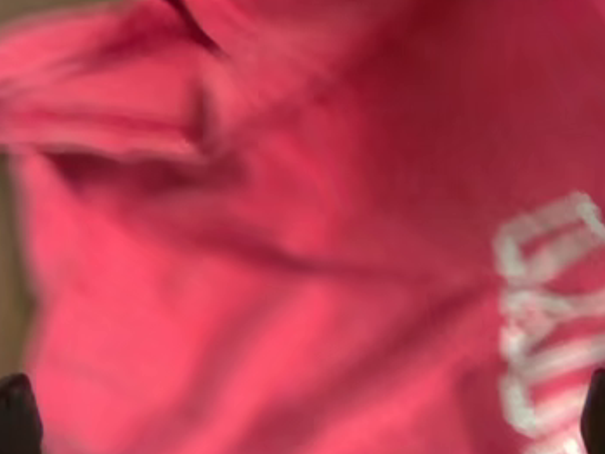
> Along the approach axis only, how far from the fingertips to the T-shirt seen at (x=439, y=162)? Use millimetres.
102 millimetres
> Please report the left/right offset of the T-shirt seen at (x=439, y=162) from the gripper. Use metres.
right 0.042 metres
